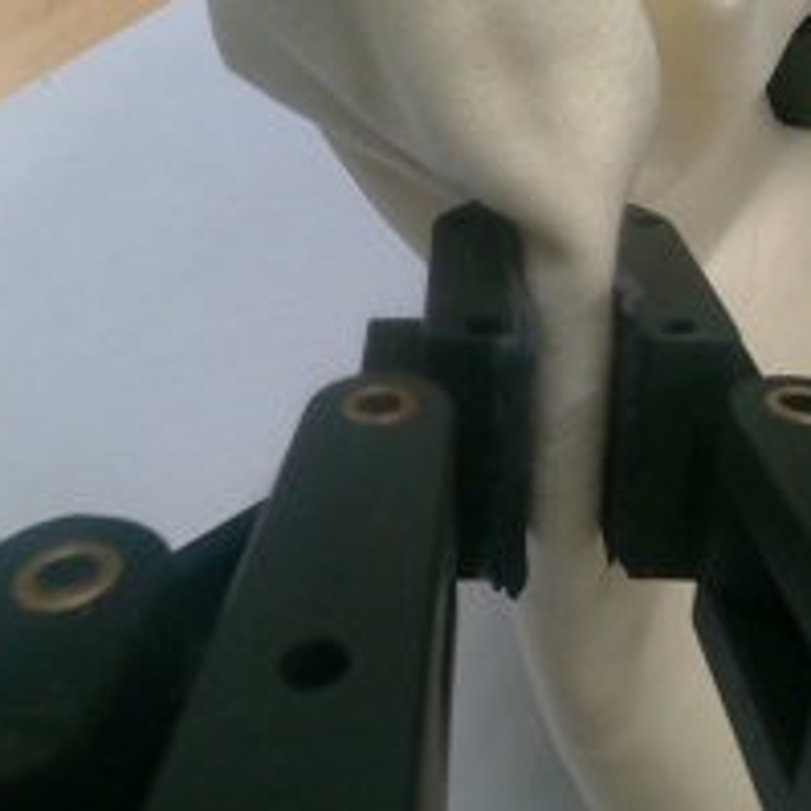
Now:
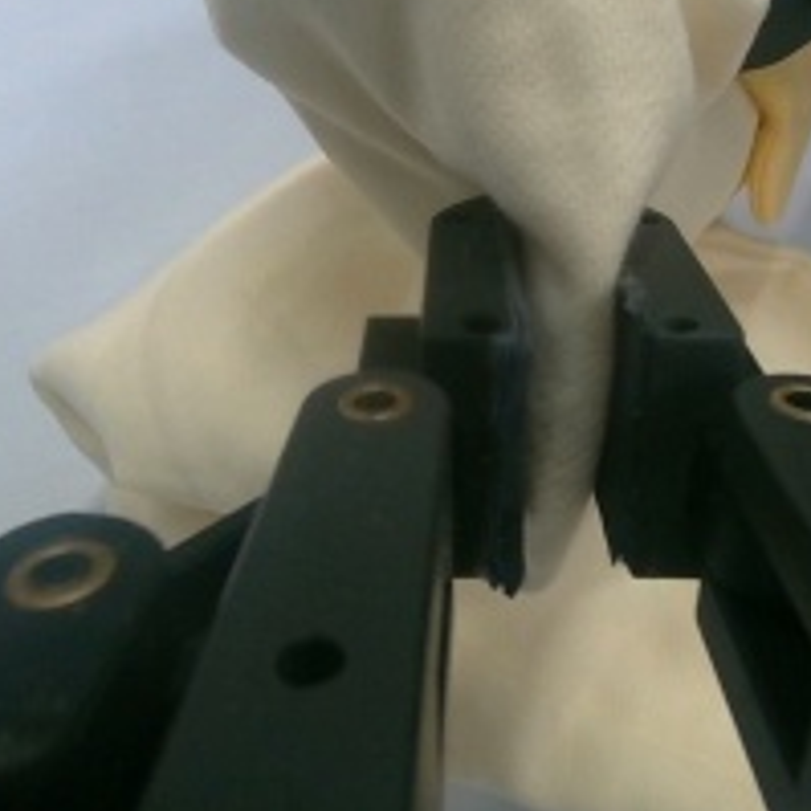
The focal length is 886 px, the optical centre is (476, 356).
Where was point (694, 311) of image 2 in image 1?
on the gripper
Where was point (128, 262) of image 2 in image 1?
hidden
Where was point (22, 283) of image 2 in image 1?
[245, 423]
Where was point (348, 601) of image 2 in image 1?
on the gripper
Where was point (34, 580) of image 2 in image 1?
on the gripper
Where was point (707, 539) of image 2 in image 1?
on the gripper
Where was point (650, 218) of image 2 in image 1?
on the gripper
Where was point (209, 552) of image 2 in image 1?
on the gripper
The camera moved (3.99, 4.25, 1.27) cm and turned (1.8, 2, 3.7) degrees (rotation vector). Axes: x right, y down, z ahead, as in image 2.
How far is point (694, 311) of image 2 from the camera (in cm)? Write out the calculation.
Same point in image 1: it moves with the camera, so can't triangulate
Depth by eye ≈ 8.8 cm
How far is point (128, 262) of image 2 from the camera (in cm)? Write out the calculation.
Same point in image 1: hidden, so can't triangulate
Depth by eye ≈ 20.2 cm
